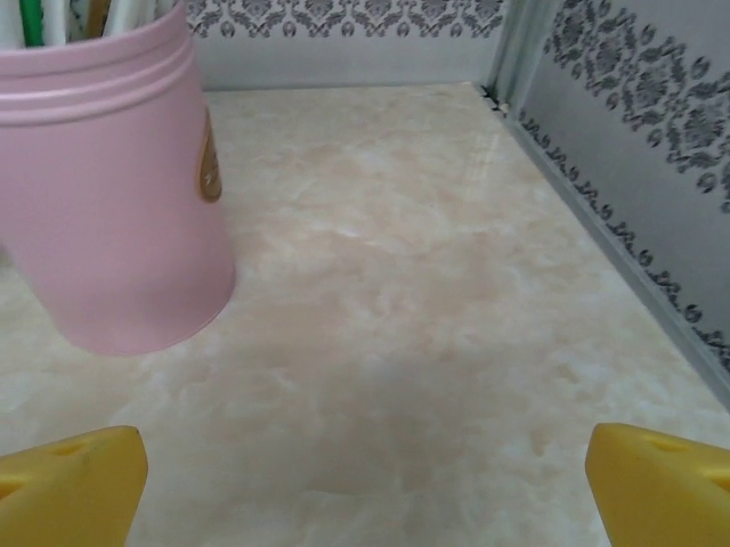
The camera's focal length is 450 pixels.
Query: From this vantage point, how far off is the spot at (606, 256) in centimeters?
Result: about 32.2 cm
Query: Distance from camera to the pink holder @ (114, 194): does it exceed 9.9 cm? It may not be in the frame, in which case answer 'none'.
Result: yes
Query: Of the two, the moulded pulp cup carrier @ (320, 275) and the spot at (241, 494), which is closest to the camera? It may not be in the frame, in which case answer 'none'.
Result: none
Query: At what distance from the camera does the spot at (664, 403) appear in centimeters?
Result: about 24.7 cm
